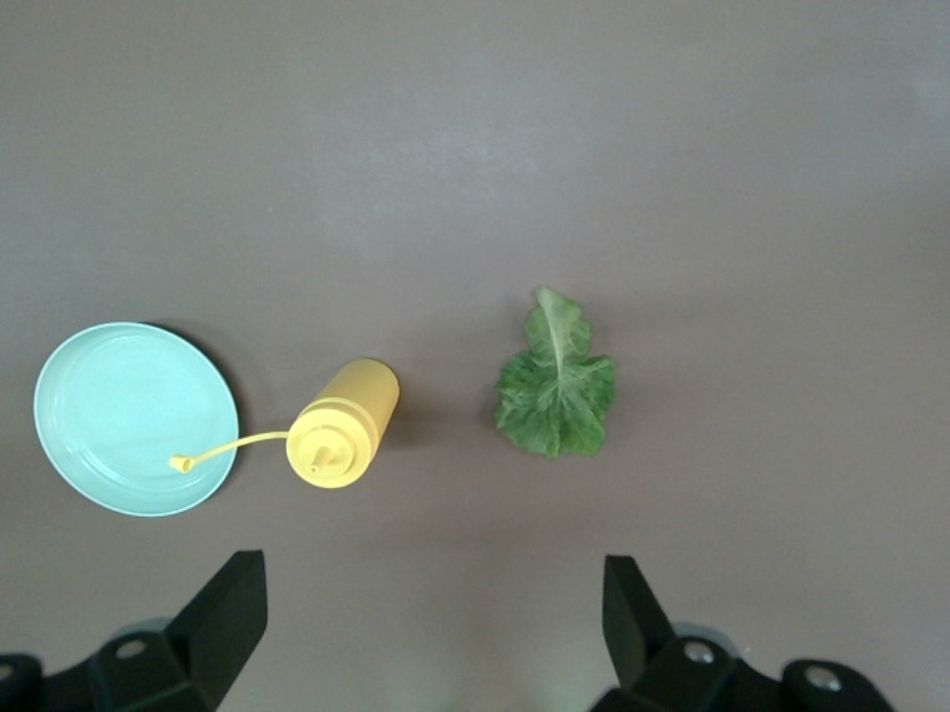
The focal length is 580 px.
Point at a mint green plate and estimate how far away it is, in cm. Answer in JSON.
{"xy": [126, 399], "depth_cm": 57.0}
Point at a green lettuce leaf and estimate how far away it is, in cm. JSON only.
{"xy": [555, 392], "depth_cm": 55.0}
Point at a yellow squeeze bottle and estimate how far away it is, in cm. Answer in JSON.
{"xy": [334, 436], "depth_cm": 39.9}
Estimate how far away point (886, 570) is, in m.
0.610
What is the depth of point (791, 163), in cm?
52.0
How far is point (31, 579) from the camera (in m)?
0.624
